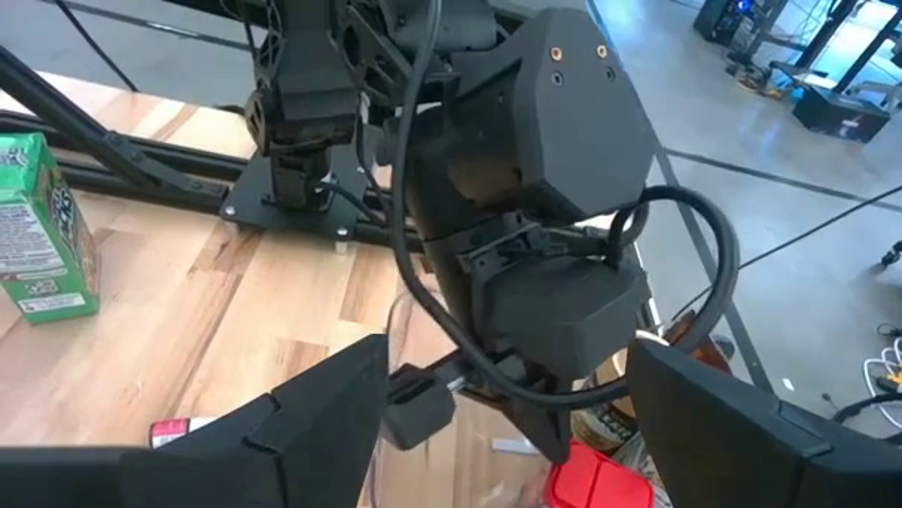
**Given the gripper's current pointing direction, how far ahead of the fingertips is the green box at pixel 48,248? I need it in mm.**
210mm ahead.

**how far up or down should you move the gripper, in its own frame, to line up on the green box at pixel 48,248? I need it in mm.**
Move the gripper 43mm down.

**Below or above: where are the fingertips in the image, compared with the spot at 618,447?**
In the image, the fingertips are above the spot at 618,447.

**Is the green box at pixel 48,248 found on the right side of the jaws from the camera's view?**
no

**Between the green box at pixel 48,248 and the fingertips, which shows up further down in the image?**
In the image, the fingertips appear further down.

